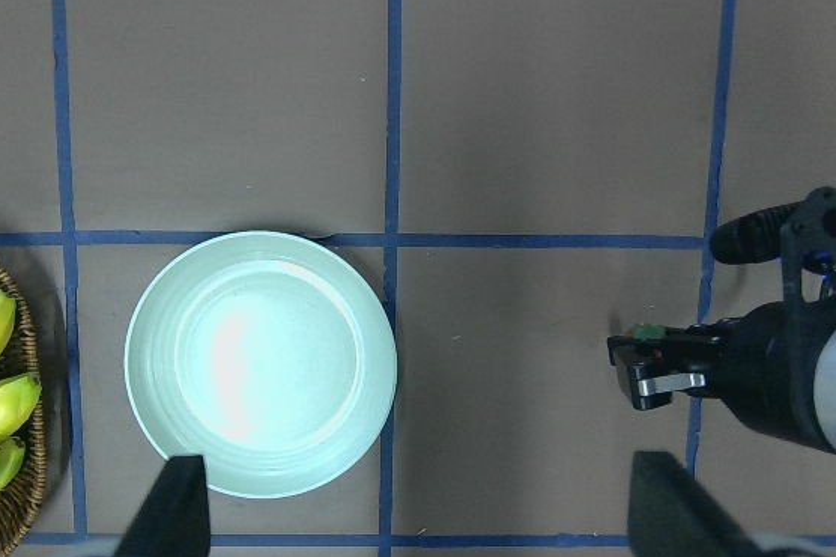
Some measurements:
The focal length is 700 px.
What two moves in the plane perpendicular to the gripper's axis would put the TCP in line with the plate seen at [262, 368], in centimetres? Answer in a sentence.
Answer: Move the gripper 9.8 cm to the left and 8.9 cm down.
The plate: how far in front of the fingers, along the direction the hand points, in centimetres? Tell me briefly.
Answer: 35.4 cm ahead.
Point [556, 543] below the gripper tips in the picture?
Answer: Yes.
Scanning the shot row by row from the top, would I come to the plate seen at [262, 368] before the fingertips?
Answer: Yes.
